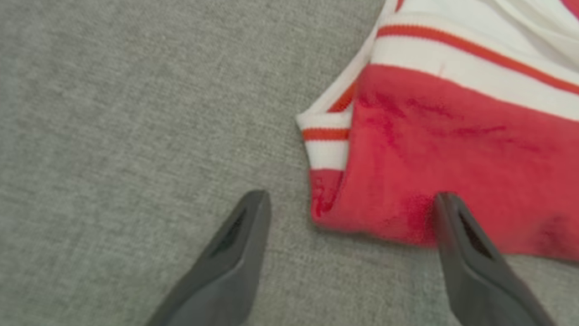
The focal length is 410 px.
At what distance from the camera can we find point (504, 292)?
0.230ft

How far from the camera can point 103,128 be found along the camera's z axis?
0.345ft

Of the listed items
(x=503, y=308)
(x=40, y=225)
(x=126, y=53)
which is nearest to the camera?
(x=503, y=308)

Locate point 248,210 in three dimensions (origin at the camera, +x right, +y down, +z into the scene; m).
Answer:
(-0.009, 0.011, 0.094)

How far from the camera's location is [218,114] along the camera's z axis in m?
0.11

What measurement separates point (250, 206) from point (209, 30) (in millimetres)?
60

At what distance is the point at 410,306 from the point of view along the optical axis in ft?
0.33

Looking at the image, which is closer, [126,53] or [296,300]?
[296,300]

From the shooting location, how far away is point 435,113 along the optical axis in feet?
0.35

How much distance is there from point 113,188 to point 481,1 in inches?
5.40

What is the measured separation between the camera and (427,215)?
0.10 meters

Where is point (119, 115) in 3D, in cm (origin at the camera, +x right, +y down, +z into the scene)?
(-4.2, -1.2, 10.8)

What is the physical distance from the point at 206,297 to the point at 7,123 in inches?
2.63

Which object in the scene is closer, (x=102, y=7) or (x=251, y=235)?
(x=251, y=235)

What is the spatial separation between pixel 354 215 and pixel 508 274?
3.8 cm

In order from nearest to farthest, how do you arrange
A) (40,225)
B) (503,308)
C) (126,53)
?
(503,308) < (40,225) < (126,53)

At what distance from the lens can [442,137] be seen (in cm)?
10.9

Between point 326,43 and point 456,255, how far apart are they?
0.266 ft

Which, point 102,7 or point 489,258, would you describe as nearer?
point 489,258

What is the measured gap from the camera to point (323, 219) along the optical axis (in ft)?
0.33

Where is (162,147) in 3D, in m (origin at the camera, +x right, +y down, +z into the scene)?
(-0.031, -0.004, 0.106)

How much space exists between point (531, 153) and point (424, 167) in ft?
0.11

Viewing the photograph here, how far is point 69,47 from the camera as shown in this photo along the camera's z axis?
114 mm
